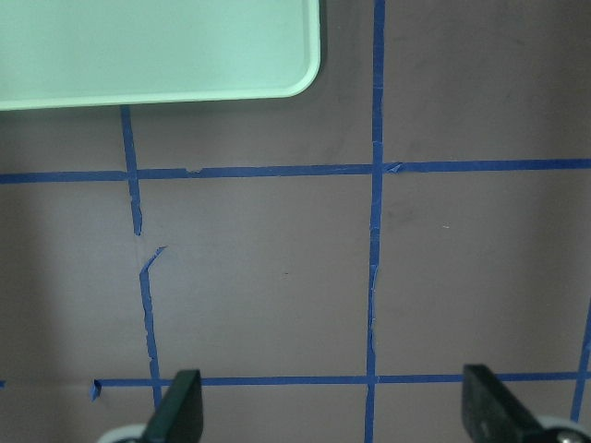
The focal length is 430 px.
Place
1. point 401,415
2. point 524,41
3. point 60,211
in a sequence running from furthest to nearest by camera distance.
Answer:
point 401,415 → point 60,211 → point 524,41

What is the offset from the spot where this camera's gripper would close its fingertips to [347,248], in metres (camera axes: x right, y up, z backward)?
(0.041, 0.031, -0.287)

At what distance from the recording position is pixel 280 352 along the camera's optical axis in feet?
1.570

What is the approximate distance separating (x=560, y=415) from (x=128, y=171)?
1.821 feet

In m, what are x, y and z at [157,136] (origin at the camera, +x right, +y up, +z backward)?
(-0.136, 0.085, -0.418)

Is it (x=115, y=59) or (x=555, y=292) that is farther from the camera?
(x=555, y=292)

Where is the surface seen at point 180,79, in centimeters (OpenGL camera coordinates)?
(-10.9, 13.4, -40.2)

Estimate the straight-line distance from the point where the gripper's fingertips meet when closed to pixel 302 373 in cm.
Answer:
34.4

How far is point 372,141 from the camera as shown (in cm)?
41.8

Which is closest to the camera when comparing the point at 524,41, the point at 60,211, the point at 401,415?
the point at 524,41

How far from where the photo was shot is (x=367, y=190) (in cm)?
43.1

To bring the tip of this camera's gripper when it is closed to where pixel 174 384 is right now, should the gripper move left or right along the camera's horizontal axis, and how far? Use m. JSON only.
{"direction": "left", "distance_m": 0.051}

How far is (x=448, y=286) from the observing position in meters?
0.457

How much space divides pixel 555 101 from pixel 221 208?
340mm

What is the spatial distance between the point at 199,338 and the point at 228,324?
0.123ft

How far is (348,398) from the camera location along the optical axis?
19.44 inches

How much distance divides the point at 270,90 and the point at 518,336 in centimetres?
37.4

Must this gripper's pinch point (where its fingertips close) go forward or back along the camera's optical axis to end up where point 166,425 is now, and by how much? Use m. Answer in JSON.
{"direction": "back", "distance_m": 0.049}

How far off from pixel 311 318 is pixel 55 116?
32.9cm

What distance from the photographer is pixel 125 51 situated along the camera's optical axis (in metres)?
0.396

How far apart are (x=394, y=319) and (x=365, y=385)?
87mm

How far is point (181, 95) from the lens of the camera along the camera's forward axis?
400 millimetres

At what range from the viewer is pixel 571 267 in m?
0.451

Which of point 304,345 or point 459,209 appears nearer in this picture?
point 459,209

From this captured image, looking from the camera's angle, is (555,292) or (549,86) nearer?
(549,86)

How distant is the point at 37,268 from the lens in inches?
17.87

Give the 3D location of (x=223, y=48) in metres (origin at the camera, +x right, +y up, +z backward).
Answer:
(-0.068, 0.161, -0.395)
